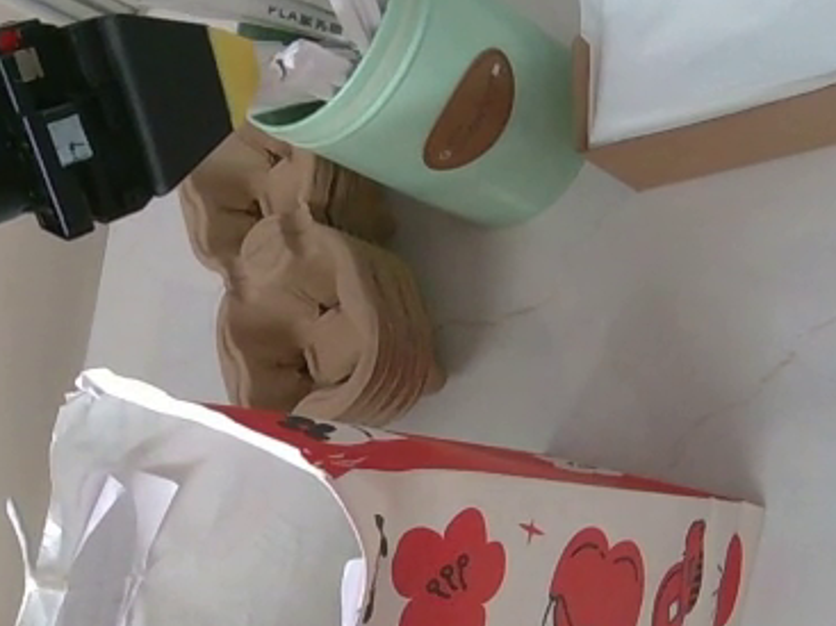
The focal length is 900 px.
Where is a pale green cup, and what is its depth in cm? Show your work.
Location: (452, 114)
Edges: (388, 185), (507, 8)
Span in pixels = √((507 - 388)² + (185 - 8)²) = 213 px
Real span ≈ 9.6 cm
Depth = focal length · real span / span in pixels = 900 · 9.6 / 213 = 40.6 cm
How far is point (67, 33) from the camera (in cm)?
28.3
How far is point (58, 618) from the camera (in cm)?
28.1
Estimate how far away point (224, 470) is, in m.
0.31
